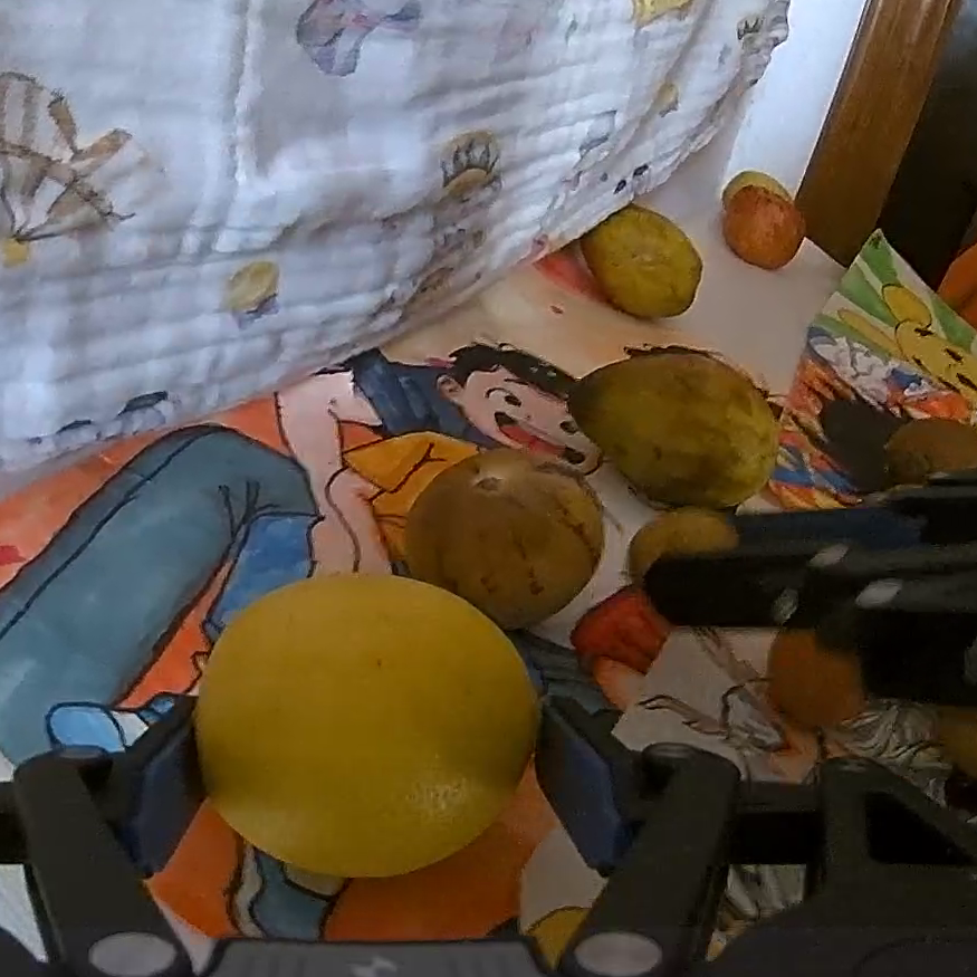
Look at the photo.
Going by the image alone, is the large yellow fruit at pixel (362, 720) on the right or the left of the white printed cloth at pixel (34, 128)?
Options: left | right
right
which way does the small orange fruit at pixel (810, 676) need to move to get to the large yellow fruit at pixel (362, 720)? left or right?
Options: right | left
left
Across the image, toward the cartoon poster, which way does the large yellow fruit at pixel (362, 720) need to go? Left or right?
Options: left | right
left
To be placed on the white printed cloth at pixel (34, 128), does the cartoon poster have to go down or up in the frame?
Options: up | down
up
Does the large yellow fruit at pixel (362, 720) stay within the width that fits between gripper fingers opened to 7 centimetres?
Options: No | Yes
Yes
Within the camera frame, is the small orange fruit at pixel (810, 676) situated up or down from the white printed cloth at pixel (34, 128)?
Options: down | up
down
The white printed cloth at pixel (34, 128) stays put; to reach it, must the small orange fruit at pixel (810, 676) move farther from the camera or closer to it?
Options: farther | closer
closer
